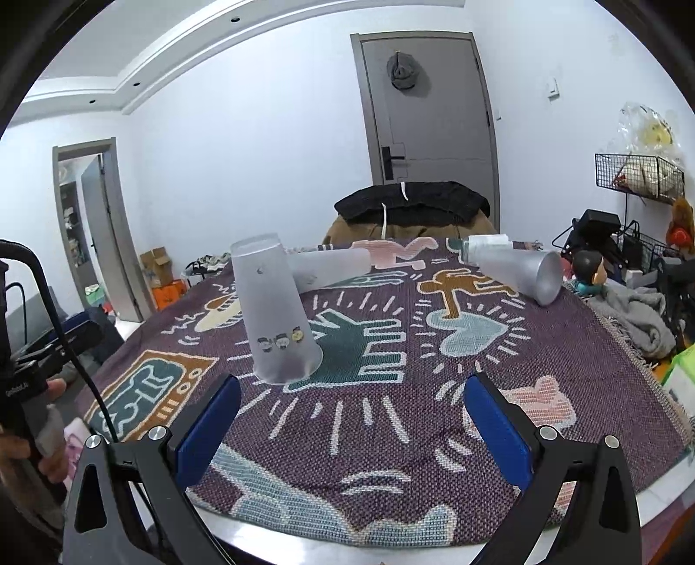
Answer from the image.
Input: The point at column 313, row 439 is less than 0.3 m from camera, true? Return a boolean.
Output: true
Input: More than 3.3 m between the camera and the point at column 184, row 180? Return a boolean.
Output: false
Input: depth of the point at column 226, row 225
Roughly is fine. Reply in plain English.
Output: Its depth is about 2.0 m.
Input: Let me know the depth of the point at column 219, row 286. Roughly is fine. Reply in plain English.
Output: I'd say 0.6 m.
